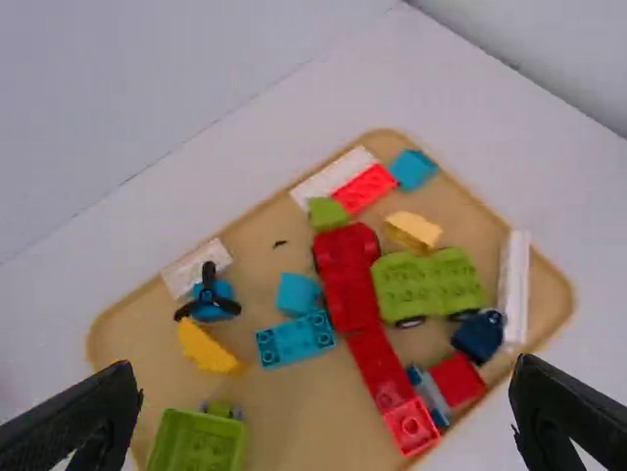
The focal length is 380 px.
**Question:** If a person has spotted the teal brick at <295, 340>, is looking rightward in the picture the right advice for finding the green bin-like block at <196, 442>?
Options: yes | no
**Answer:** no

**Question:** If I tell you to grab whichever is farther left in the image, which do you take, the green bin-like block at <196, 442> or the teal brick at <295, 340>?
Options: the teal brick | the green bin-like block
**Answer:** the green bin-like block

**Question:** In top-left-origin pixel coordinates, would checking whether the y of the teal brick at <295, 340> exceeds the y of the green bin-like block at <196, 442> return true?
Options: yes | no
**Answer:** no

